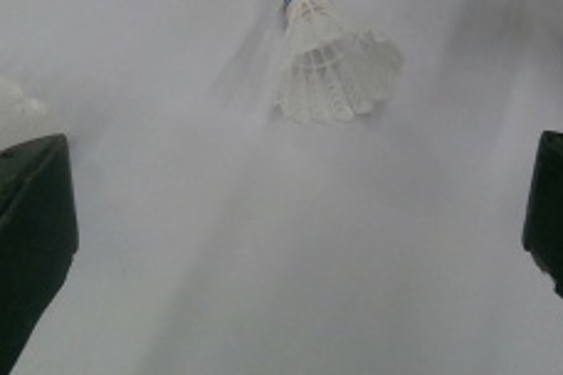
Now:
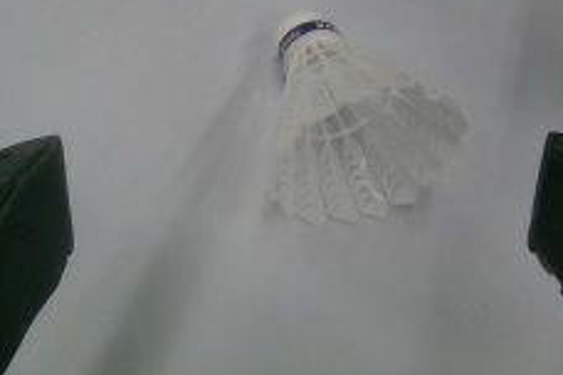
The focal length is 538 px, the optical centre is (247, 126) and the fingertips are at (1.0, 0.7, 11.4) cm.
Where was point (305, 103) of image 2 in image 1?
[299, 41]
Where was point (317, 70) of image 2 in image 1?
[308, 19]
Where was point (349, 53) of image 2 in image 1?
[330, 8]
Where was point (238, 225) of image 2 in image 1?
[252, 121]
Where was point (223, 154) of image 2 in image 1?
[243, 74]
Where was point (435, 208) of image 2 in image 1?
[385, 116]
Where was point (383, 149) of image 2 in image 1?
[352, 75]
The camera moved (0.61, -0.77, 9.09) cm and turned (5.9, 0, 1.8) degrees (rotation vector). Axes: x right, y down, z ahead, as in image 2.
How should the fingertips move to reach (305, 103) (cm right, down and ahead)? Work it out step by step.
Match in image 1: (299, 41)
Lens distortion: small
Without the rotation = (299, 41) rotated by (-5.9, 0, -1.8) degrees = (297, 95)
Parallax in x = 297 - 305 = -8 px, too small to triangulate
Estimated depth: about 19.4 cm
Right of the camera = (x - centre x) * depth / focal length = (305 - 247) * 19.4 / 538 = 2.1 cm
Down from the camera = (y - centre y) * depth / focal length = (103 - 126) * 19.4 / 538 = -0.8 cm
Offset = (right, down, depth) - fingertips = (2.1, -0.8, 19.4) - (1.0, 0.7, 11.4) = (1.1, -1.5, 8.0) cm
Between the fingers? no
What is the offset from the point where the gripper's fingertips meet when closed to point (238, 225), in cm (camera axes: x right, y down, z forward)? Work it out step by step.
Match in image 1: (252, 121)
Lens distortion: small
Without the rotation = (252, 121) rotated by (-5.9, 0, -1.8) degrees = (253, 176)
Parallax in y = 176 - 225 = -49 px
Pixels from centre = 176 - 126 = 50 px
Depth = (focal length * move down - pixels from centre * move ahead) / parallax = (538 * (-0.77) - 50 * 9.09) / (-49) = (-414.26 - 454.5) / (-49) = -868.76 / (-49) = 17.7 cm
Right of the camera = (x - centre x) * depth / focal length = (238 - 247) * 17.7 / 538 = -0.3 cm
Down from the camera = (y - centre y) * depth / focal length = (225 - 126) * 17.7 / 538 = 3.3 cm
Offset = (right, down, depth) - fingertips = (-0.3, 3.3, 17.7) - (1.0, 0.7, 11.4) = (-1.3, 2.6, 6.3) cm
Between the fingers? no
